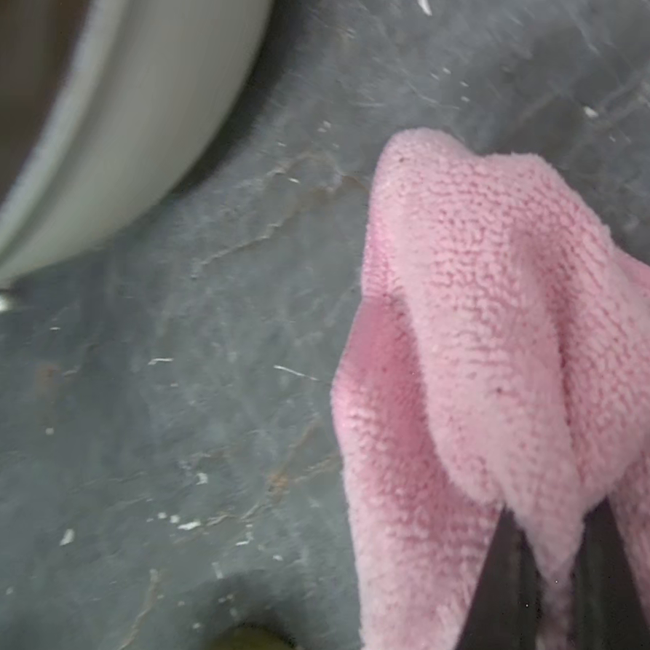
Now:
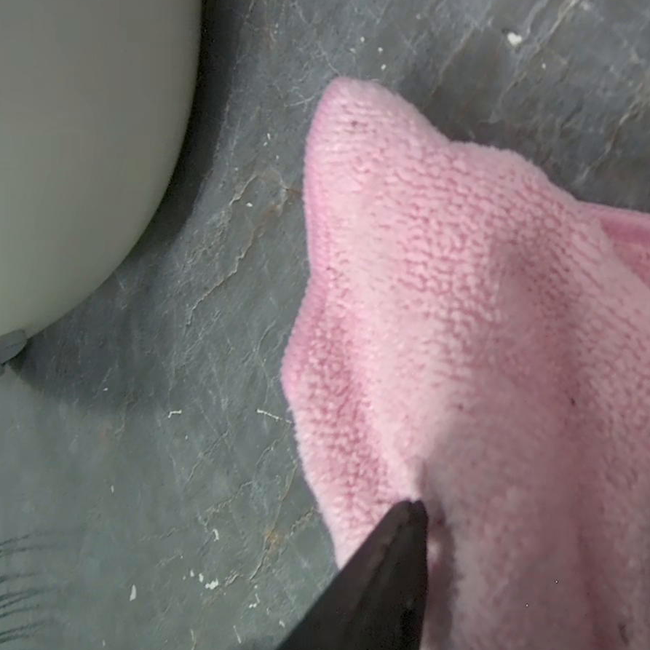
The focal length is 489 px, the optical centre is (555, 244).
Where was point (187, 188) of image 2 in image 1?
[212, 148]
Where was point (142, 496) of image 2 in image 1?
[97, 439]
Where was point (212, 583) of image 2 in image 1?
[189, 524]
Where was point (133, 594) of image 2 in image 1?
[68, 538]
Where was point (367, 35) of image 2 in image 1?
[452, 68]
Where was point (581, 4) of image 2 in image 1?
[648, 104]
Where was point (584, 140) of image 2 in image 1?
[637, 199]
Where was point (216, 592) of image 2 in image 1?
[194, 532]
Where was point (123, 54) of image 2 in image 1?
[226, 35]
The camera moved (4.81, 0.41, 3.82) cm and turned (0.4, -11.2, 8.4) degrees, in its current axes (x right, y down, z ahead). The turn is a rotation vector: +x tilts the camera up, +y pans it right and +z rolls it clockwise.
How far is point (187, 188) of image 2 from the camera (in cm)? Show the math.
Match in image 1: (212, 148)
Lens distortion: small, but non-square pixels can throw off triangulation
Depth ≈ 22.2 cm
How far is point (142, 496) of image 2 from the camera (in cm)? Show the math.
Match in image 1: (97, 439)
Lens distortion: small, but non-square pixels can throw off triangulation
Depth ≈ 25.8 cm
